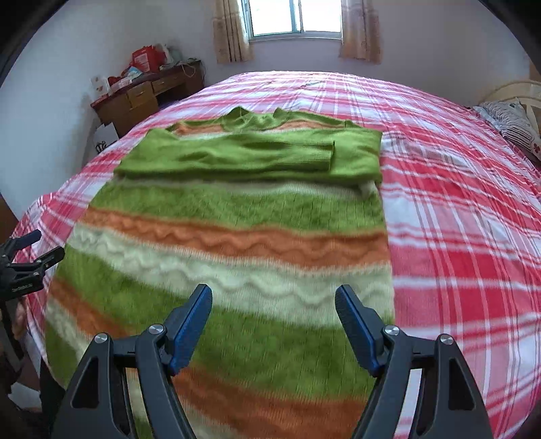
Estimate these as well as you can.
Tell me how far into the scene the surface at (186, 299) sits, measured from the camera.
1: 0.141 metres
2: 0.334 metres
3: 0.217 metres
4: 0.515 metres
1
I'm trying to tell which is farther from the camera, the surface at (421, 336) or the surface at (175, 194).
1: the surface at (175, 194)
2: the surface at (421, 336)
1
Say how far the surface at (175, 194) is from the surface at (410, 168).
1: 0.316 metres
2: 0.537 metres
1
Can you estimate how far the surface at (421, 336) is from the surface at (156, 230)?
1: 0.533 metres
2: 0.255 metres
2
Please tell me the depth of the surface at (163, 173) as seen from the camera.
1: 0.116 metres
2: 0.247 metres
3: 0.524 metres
2
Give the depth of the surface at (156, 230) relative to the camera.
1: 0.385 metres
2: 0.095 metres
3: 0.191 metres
3
